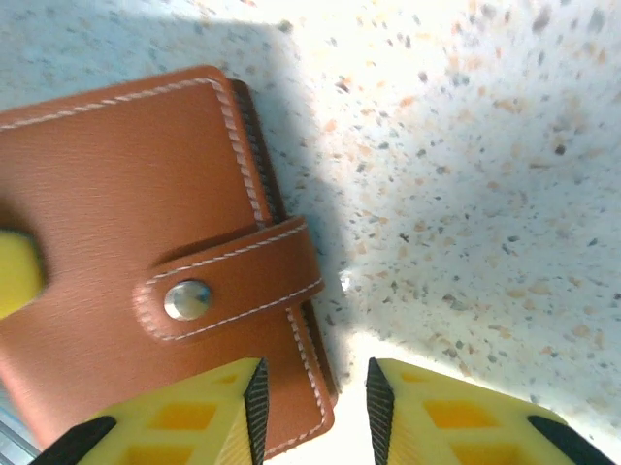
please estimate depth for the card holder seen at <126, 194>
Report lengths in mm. 89
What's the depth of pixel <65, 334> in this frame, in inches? 3.6
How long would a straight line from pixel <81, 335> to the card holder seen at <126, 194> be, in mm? 36
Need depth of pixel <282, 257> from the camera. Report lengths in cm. 9.5
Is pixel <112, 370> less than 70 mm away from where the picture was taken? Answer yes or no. No.
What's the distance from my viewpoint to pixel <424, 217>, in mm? 100
